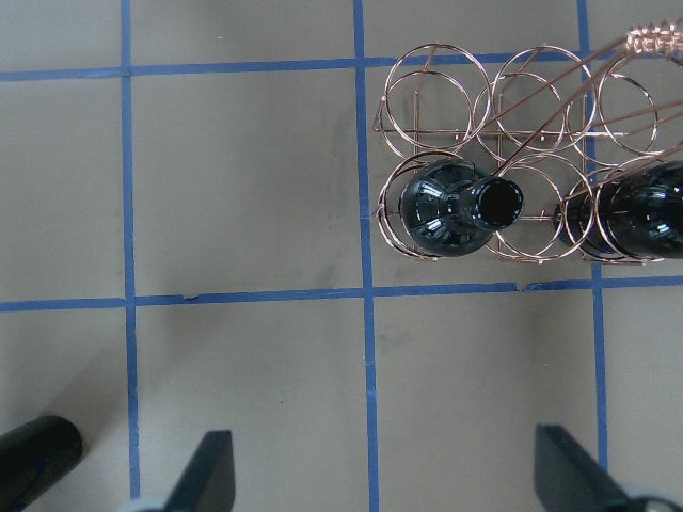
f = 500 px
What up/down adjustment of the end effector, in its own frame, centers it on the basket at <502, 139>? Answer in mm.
139 millimetres up

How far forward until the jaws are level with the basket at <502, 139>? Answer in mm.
372 millimetres

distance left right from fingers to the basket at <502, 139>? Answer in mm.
151 millimetres to the right

